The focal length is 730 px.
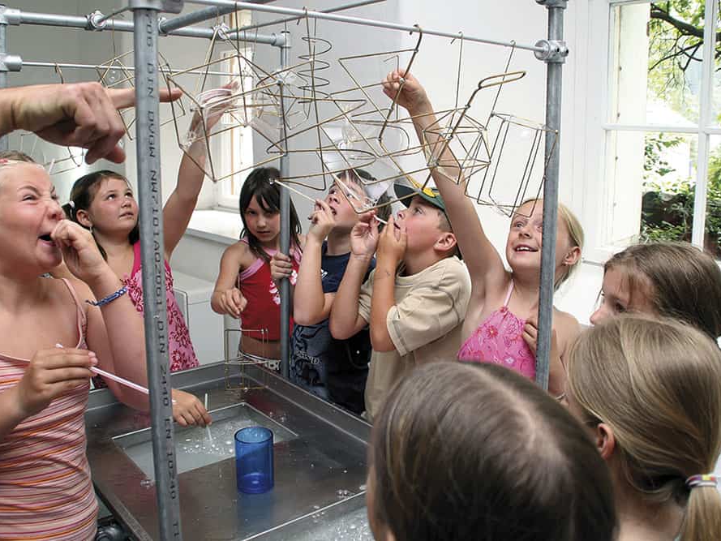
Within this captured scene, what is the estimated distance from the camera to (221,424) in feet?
4.85

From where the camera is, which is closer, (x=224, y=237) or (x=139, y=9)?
(x=139, y=9)

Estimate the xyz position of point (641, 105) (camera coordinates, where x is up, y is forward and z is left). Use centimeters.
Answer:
(51, 225, -86)

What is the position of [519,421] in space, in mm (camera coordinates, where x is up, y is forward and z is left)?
(-119, 577, -125)

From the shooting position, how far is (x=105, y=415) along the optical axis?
1508 millimetres

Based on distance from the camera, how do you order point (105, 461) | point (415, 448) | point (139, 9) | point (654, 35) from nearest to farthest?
point (415, 448)
point (139, 9)
point (105, 461)
point (654, 35)

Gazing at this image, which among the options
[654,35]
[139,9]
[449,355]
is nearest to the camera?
[139,9]

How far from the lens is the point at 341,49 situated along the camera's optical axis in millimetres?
2255

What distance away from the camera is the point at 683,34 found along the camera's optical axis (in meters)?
2.12

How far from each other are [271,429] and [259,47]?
1.66 meters

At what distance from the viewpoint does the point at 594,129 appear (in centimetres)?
231

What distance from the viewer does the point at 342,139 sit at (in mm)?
1070

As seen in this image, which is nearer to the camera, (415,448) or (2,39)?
(415,448)

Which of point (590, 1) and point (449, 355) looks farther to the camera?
point (590, 1)

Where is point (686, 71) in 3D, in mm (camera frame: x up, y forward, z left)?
(574, 2124, -942)

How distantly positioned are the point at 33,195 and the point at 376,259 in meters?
0.83

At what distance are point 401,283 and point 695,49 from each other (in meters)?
1.15

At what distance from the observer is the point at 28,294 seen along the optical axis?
116 centimetres

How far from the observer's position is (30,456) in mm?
1069

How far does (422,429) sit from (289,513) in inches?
23.8

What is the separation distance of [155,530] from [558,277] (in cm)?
95

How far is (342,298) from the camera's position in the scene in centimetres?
171
